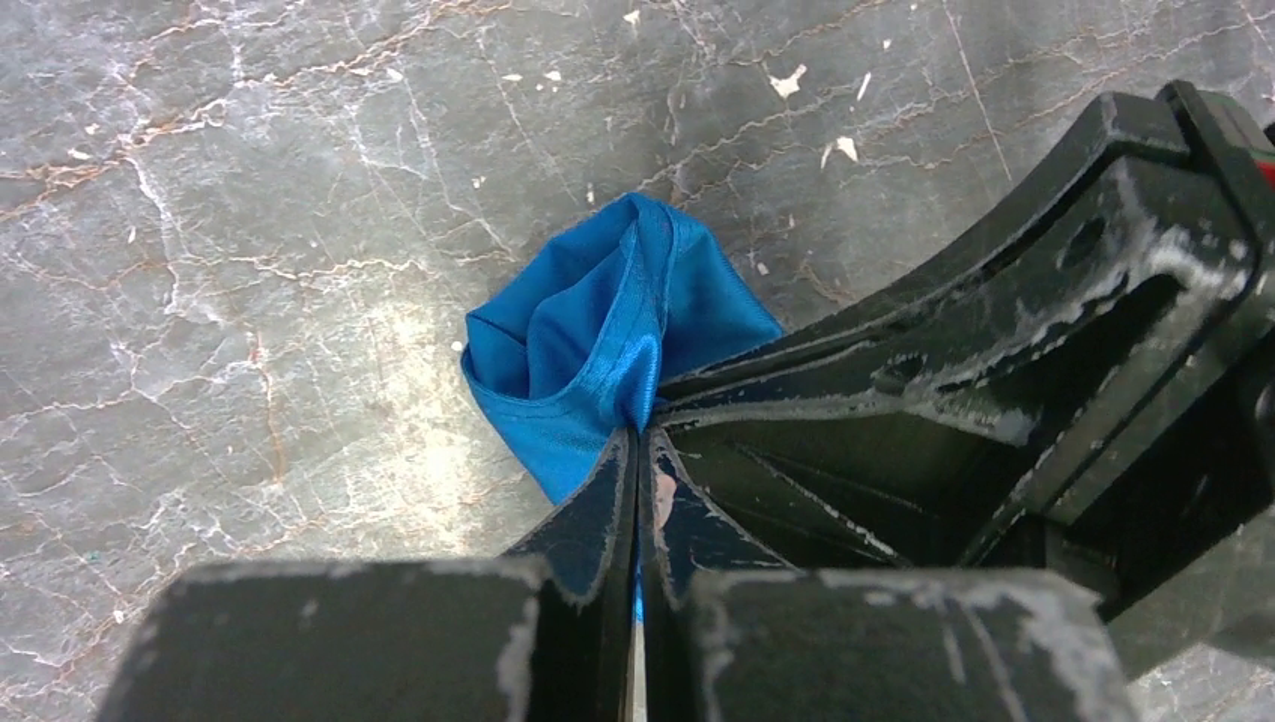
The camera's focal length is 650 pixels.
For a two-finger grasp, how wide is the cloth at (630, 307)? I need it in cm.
6.9 cm
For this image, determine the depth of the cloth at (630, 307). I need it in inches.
5.4 in
